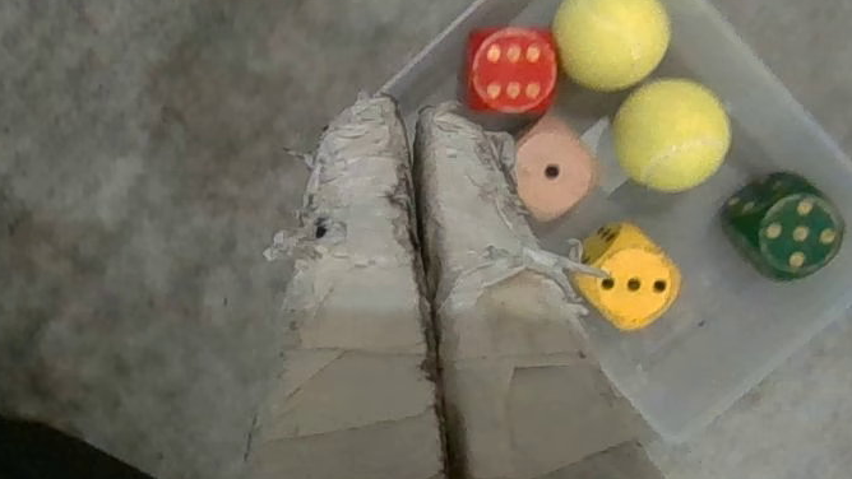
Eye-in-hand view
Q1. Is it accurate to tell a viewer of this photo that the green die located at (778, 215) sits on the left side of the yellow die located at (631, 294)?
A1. no

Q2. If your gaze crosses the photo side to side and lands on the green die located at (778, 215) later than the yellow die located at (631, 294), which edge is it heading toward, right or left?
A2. right

